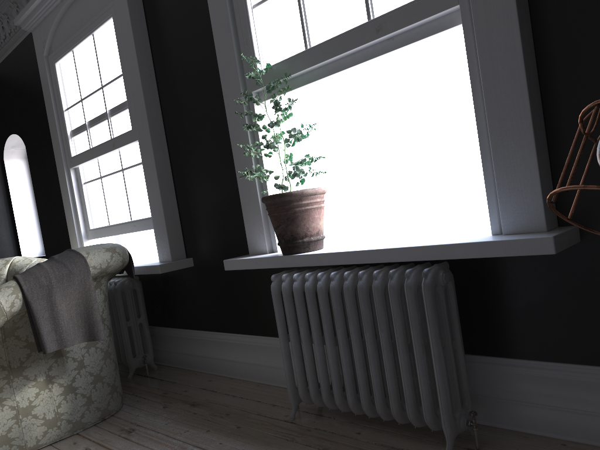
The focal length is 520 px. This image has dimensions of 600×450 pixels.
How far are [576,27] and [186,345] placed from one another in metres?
3.45

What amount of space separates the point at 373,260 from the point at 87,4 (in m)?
3.57

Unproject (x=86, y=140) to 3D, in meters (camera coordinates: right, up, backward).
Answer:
(-1.98, 0.88, -4.82)

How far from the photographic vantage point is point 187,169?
3.92 meters

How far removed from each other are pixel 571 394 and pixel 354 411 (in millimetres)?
985

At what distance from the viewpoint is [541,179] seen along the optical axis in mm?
2052

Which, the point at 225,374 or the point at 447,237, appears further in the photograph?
the point at 225,374

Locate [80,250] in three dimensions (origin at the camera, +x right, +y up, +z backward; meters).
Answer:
(-1.35, -0.09, -3.20)

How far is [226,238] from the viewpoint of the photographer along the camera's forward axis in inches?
146

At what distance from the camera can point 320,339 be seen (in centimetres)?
270

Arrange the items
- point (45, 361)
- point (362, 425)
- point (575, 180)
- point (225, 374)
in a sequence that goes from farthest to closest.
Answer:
point (225, 374), point (45, 361), point (362, 425), point (575, 180)

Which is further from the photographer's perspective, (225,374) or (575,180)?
(225,374)

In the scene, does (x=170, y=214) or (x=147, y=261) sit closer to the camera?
(x=170, y=214)

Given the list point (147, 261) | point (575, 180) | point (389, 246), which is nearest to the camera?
point (575, 180)

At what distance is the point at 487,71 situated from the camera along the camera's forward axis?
2123mm

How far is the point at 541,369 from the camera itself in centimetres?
228

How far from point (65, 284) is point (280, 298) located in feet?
4.14

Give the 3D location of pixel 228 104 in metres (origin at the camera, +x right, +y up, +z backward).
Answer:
(-0.45, 0.83, -3.27)

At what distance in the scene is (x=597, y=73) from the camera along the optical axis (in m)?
1.98

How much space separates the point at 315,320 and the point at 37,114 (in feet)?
15.1

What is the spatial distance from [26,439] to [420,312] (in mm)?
2373

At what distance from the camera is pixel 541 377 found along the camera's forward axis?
2.28 meters

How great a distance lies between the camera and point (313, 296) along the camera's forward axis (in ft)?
8.81
